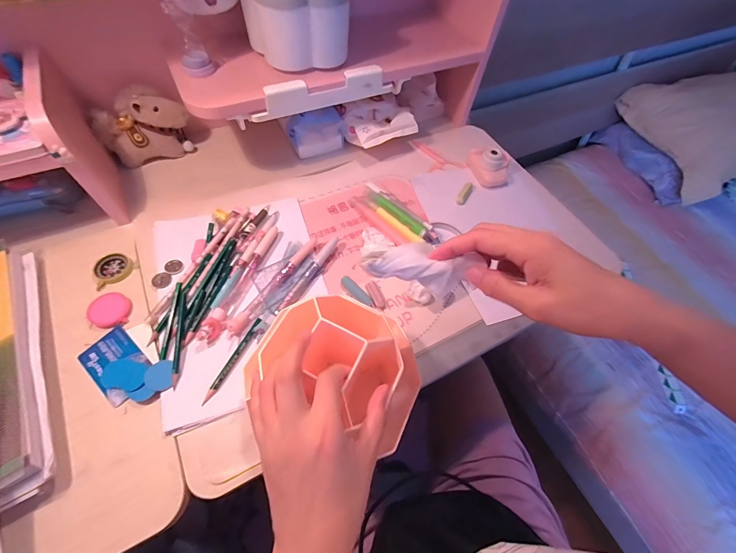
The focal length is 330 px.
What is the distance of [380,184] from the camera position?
1.857ft

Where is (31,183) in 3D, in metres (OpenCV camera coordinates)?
(-0.468, -0.129, 0.452)

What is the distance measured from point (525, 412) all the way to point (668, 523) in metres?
0.356

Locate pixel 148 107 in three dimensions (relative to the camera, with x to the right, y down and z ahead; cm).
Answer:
(-33.7, -25.9, 49.9)

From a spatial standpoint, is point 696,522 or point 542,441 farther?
point 542,441

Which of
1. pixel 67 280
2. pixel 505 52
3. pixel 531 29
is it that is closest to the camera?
pixel 67 280

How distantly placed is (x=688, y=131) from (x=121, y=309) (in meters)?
1.559

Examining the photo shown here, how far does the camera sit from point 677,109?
3.437 ft

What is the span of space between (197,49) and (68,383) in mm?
451

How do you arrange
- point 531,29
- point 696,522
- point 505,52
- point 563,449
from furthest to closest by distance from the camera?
point 505,52
point 531,29
point 563,449
point 696,522

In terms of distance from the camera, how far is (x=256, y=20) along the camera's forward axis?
0.432 meters

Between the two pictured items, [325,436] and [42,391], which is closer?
[325,436]

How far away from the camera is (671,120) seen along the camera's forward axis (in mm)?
1054

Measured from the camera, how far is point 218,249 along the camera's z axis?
0.447 m

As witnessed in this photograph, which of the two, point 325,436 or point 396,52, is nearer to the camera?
point 325,436

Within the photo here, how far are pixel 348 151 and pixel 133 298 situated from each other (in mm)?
419

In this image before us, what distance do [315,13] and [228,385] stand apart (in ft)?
1.560

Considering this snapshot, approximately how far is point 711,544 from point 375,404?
85.3cm

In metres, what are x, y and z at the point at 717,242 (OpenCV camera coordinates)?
(1.081, -0.104, 1.008)

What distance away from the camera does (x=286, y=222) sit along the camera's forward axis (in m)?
0.505

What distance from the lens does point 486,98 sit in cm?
152.6

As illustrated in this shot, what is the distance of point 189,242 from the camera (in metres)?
0.477

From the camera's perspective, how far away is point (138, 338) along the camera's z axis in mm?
396
